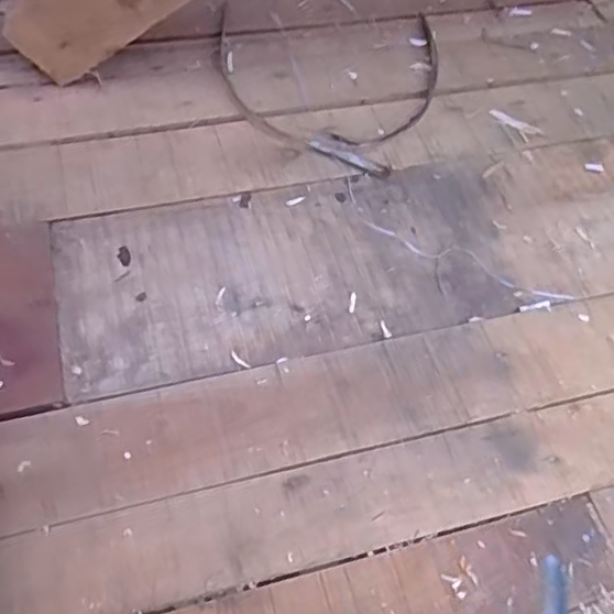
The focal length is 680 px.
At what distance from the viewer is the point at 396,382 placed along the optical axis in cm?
57.2

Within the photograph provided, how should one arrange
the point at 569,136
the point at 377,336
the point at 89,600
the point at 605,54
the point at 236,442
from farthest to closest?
1. the point at 605,54
2. the point at 569,136
3. the point at 377,336
4. the point at 236,442
5. the point at 89,600

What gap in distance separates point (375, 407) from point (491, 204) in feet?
0.906

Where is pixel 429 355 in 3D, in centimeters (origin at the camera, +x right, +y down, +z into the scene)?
(10.7, 4.3, 58.9)

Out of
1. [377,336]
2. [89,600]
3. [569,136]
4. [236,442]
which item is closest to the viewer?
[89,600]

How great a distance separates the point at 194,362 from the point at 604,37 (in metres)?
0.721

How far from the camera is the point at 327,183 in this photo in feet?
2.347

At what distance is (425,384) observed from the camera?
0.573m

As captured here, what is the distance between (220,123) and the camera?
76.0 centimetres

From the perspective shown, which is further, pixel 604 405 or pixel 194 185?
pixel 194 185

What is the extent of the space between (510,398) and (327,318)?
6.74 inches

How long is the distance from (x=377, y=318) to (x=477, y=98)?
13.75 inches

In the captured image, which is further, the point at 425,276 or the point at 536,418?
the point at 425,276

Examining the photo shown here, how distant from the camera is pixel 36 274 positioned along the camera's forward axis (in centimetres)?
60.9

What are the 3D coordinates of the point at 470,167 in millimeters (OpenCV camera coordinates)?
(177, -151, 732)

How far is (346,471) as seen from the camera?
524 millimetres

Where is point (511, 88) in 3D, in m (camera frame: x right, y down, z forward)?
(0.249, -0.266, 0.822)

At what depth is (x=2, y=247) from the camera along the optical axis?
24.76 inches

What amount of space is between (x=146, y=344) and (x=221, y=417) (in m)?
0.100

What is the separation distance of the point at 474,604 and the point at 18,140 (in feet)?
2.023

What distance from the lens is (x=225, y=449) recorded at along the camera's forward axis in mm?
527

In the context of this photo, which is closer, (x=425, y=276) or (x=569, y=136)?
(x=425, y=276)

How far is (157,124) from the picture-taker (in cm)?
74.9
